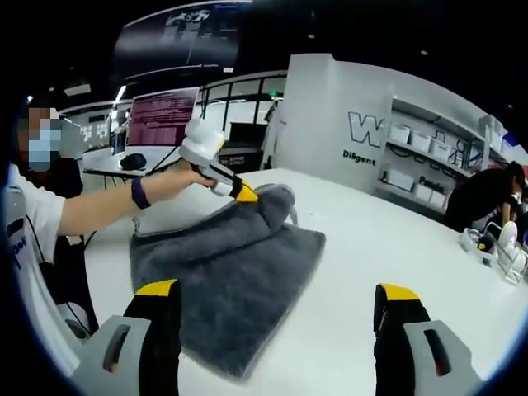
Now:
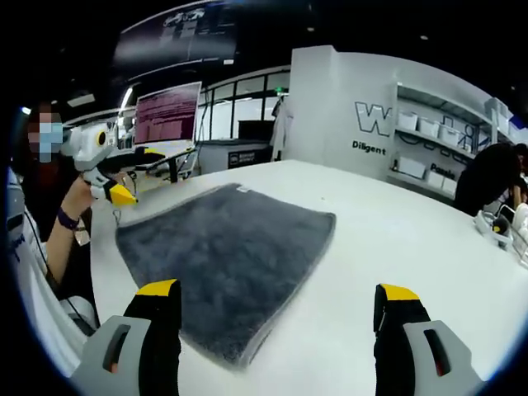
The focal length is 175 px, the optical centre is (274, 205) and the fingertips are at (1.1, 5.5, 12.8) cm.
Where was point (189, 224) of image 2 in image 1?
[184, 240]
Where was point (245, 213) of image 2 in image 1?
[238, 230]
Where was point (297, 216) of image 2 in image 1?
[287, 234]
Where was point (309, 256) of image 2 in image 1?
[299, 277]
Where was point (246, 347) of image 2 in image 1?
[248, 364]
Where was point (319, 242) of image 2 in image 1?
[309, 261]
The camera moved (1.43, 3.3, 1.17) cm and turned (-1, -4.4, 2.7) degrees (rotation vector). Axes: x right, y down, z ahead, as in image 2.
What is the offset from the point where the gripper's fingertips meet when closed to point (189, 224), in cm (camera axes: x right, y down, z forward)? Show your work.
Match in image 1: (184, 240)
Lens distortion: too large to triangulate
Depth by eye ≈ 29.8 cm
Right of the camera ≈ -15.9 cm
Down from the camera ≈ 3.5 cm
From the fingertips = (right, down, depth) - fingertips = (-15.9, 3.5, 29.8) - (1.1, 5.5, 12.8) = (-17.0, -2.0, 17.0) cm
Would the fingertips close on that exact spot? no
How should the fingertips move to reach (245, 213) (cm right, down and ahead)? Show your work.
Match in image 1: (238, 230)
Lens distortion: small
With the camera's turn undone = (238, 230) rotated by (1, 4.4, -2.7) degrees = (253, 228)
Parallax in y = 228 - 213 = 15 px
Pixels from centre = 228 - 205 = 23 px
Depth = (focal length · move down - pixels from centre · move ahead) / parallax = (175 · 3.3 - 23 · 1.17) / 15 = (577.5 - 26.91) / 15 = 550.59 / 15 = 36.7 cm
Right of the camera = (x - centre x) · depth / focal length = (245 - 274) · 36.7 / 175 = -6.1 cm
Down from the camera = (y - centre y) · depth / focal length = (213 - 205) · 36.7 / 175 = 1.7 cm
From the fingertips = (right, down, depth) - fingertips = (-6.1, 1.7, 36.7) - (1.1, 5.5, 12.8) = (-7.2, -3.8, 23.9) cm
Would the fingertips close on that exact spot? no
